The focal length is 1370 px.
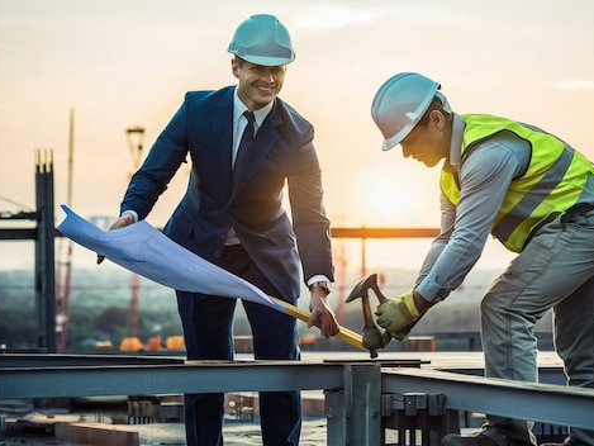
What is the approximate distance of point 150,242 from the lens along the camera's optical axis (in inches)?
223

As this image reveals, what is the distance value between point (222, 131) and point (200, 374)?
3.35 ft

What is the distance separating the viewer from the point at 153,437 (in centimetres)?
883

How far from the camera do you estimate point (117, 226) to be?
5760mm

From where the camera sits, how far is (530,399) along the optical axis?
15.4 ft

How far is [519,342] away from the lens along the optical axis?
200 inches

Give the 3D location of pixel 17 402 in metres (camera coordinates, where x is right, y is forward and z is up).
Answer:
(-2.87, 14.07, -1.84)

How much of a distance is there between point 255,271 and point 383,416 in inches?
34.4

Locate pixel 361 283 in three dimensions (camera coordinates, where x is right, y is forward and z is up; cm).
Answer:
(25, 533, -23)

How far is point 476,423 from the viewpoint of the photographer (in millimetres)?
12567

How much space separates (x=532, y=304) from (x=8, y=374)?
2.04m

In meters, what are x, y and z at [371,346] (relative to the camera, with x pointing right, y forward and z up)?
(0.30, 5.41, -0.49)

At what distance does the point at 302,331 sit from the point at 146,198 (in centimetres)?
5906

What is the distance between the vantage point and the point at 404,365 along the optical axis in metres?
6.07

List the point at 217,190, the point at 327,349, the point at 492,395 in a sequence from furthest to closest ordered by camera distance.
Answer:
the point at 327,349
the point at 217,190
the point at 492,395

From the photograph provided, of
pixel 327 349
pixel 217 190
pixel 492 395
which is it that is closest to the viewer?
pixel 492 395

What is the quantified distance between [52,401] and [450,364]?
649 cm

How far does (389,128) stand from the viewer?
515 cm

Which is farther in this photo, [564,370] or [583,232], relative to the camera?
[564,370]

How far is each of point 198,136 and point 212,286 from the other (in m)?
0.66

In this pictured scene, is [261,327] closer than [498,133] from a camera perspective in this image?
No

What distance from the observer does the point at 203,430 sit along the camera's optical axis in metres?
5.97
